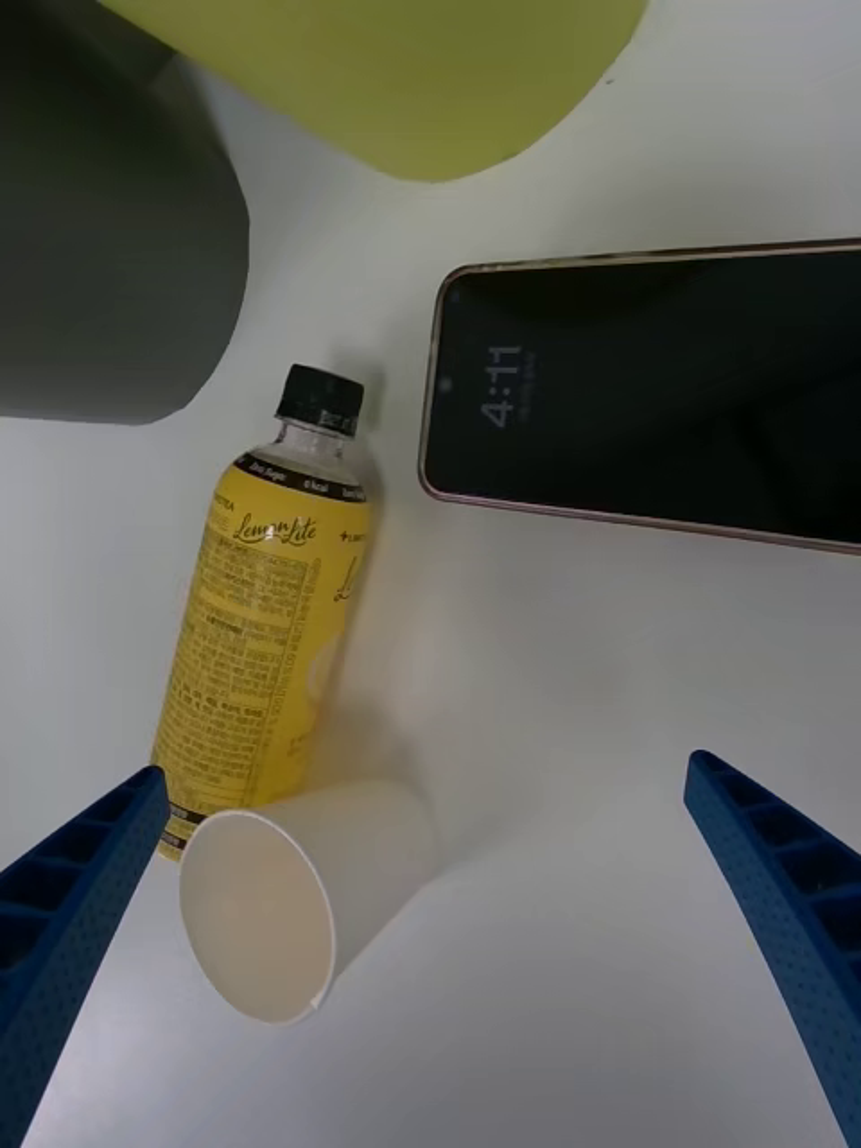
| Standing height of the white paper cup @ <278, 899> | 0.08 meters |
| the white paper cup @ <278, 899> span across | 0.06 meters |
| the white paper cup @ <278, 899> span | 0.09 meters |
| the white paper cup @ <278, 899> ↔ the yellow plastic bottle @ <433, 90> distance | 0.29 meters |
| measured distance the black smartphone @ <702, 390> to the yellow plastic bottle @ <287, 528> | 0.14 meters |
